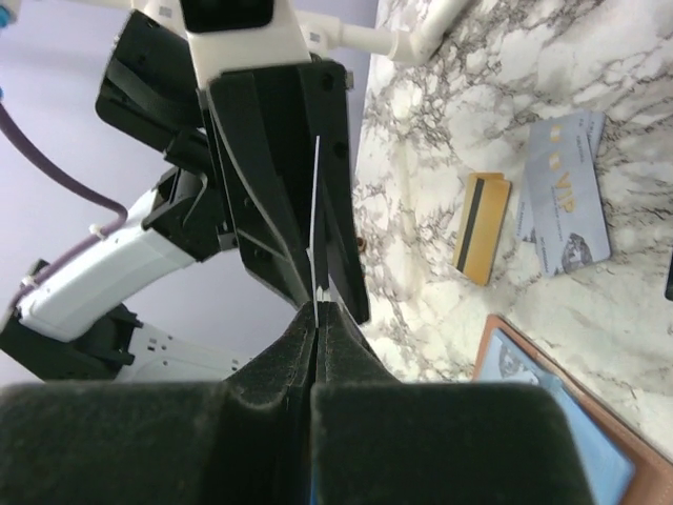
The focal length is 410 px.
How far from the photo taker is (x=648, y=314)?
0.678 ft

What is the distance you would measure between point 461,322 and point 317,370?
0.32 metres

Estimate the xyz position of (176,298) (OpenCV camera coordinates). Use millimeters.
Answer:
(-322, 86, 812)

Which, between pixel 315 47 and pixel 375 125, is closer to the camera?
pixel 315 47

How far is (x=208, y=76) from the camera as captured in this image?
183 mm

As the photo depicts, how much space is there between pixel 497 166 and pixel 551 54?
3.50 inches

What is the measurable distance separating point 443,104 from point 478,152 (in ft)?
0.34

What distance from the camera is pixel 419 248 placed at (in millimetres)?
479

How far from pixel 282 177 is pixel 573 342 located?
7.95 inches

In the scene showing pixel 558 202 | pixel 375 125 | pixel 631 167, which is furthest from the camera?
pixel 375 125

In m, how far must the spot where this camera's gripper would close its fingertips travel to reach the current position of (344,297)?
0.04

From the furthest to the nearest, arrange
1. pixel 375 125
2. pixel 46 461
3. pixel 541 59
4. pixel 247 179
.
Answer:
1. pixel 375 125
2. pixel 541 59
3. pixel 247 179
4. pixel 46 461

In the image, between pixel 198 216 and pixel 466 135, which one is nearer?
pixel 198 216

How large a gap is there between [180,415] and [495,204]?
340 mm

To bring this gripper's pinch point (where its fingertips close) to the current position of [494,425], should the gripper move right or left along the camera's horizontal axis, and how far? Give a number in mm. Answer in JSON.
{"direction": "right", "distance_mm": 18}

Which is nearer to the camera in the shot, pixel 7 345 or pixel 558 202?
pixel 558 202

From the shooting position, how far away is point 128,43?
0.770ft

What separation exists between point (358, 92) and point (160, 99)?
1.985 feet

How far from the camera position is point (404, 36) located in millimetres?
461

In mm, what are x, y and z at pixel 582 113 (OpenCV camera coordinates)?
(151, -88, 254)

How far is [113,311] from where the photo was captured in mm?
456

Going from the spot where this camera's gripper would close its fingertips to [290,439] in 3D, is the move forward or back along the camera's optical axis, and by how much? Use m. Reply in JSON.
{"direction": "back", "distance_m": 0.099}

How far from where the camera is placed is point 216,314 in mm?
843

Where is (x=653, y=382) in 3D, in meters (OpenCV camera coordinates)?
(0.155, 0.063, 0.201)

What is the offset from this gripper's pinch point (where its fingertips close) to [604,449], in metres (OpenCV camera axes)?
(0.140, 0.079, 0.057)

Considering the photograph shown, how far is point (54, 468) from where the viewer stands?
0.03m

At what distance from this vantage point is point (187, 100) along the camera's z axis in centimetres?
25.2
